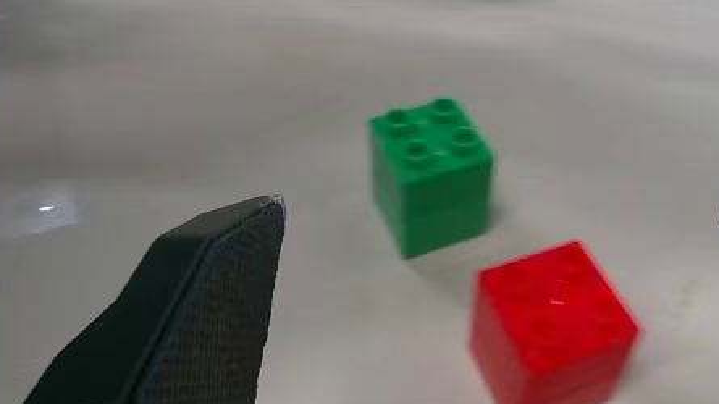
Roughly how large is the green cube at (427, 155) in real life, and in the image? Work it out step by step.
Physical span ≈ 4.5 cm
Endpoints: (411, 108), (456, 242)
Apparent span = √((456 - 411)² + (242 - 108)²) = 141 px
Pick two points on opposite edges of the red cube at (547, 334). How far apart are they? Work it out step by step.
Physical span ≈ 4.2 cm
Endpoints: (479, 366), (621, 301)
Apparent span = √((621 - 479)² + (366 - 301)²) = 156 px
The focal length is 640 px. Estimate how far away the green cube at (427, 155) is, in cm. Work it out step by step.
Distance = focal length · physical span / apparent span = 640 · 4.5 / 141 = 20.4 cm
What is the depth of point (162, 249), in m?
0.073
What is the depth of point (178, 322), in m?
0.063
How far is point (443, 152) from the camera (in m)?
0.191
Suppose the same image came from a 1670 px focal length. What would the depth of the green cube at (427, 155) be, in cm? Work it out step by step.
Distance = focal length · physical span / apparent span = 1670 · 4.5 / 141 = 53.3 cm
